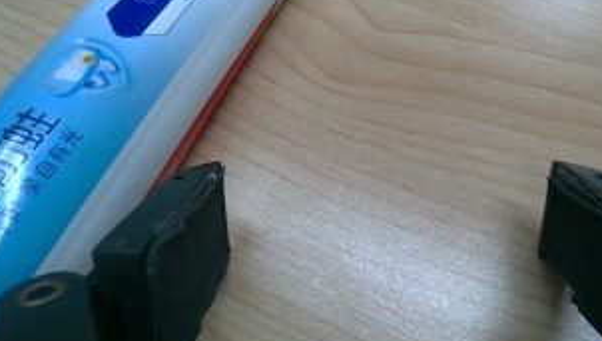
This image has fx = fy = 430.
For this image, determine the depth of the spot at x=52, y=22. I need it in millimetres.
153 millimetres
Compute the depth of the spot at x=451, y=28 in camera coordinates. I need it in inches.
5.3 inches
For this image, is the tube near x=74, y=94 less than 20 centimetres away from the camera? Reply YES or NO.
YES
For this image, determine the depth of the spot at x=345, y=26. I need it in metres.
0.140 metres
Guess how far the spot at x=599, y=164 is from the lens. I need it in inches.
4.3 inches
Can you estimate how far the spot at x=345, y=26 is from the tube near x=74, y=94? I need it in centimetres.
8.3 centimetres
